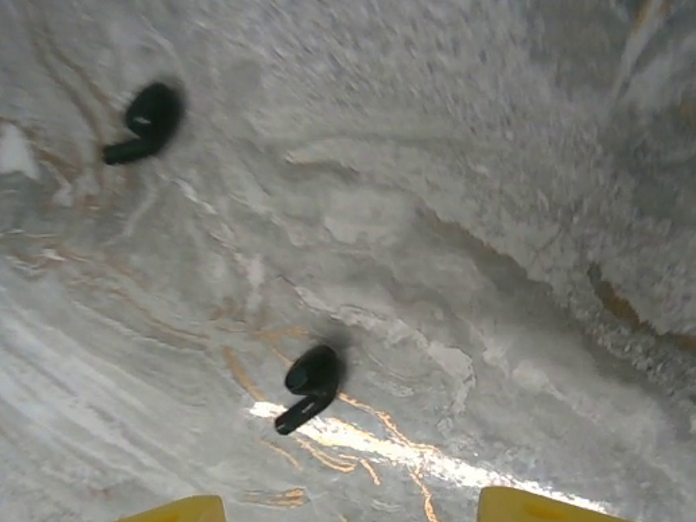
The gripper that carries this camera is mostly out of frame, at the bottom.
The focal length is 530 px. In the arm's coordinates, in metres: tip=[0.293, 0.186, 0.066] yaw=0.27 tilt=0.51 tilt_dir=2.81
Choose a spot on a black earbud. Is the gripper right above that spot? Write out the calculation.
Black earbud: pixel (310, 384)
Going straight down, the gripper lands at: (430, 421)
Error right in the image ≈ -0.027 m
Error up in the image ≈ 0.011 m
Image right, in the arm's axes = (cos(yaw), sin(yaw)) = (cos(0.27), sin(0.27)) = (0.964, 0.267)
Image up, in the arm's axes = (-sin(yaw), cos(yaw)) = (-0.267, 0.964)
Move = error right · image right + error up · image up = -0.027 · (0.964, 0.267) + 0.011 · (-0.267, 0.964) = (-0.029, 0.003) m
Target = tip + move = (0.293, 0.186) + (-0.029, 0.003) = (0.264, 0.189) m
Length of the move = √((-0.029)² + 0.003²) = 0.029 m
Lined up (within 0.02 m)? 0.029 ≥ 0.02, so no
